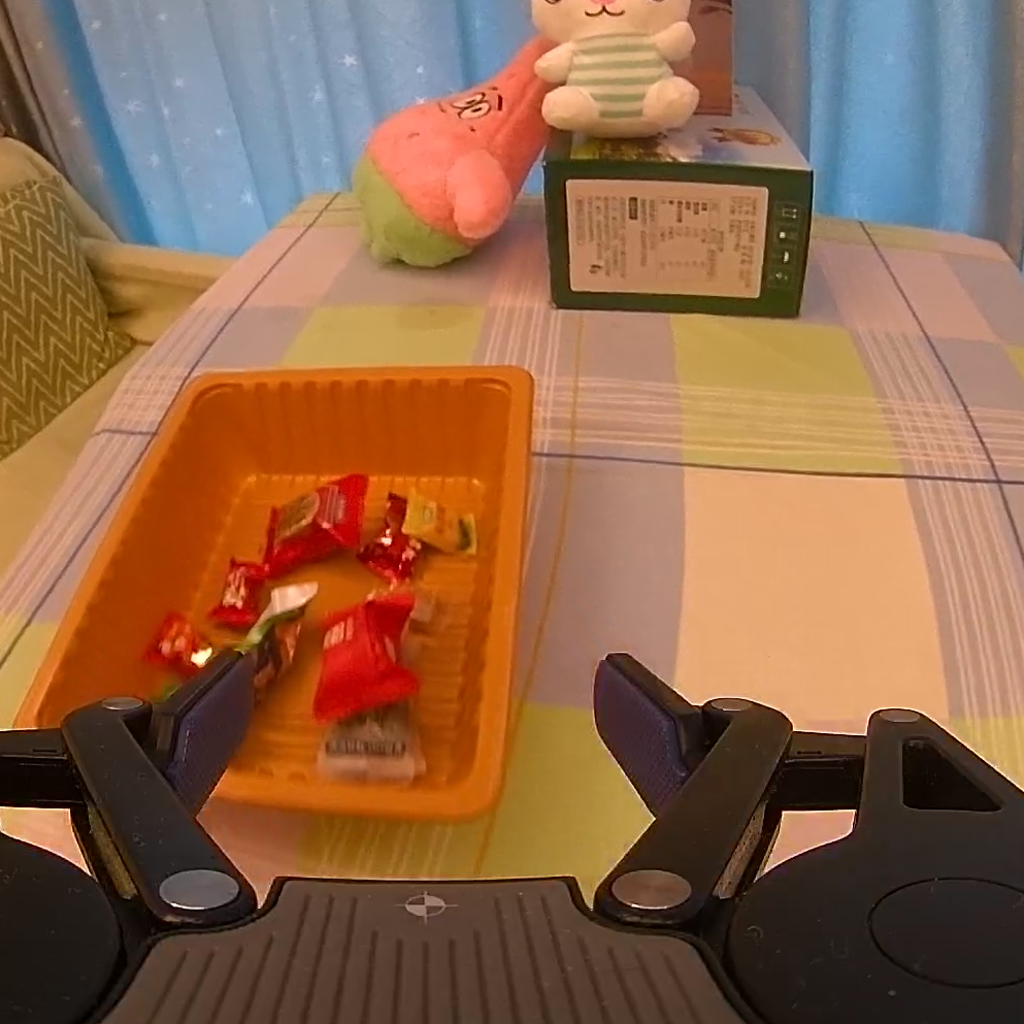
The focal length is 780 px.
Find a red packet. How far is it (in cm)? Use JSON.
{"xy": [365, 673], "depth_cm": 32.3}
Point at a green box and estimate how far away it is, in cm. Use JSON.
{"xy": [692, 218], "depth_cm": 52.4}
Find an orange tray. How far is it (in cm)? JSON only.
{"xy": [239, 446], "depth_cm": 48.5}
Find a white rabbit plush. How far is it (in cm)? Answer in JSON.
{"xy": [612, 8], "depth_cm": 47.4}
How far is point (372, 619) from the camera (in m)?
0.344
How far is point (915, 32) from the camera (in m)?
0.610
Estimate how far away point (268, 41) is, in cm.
100.6
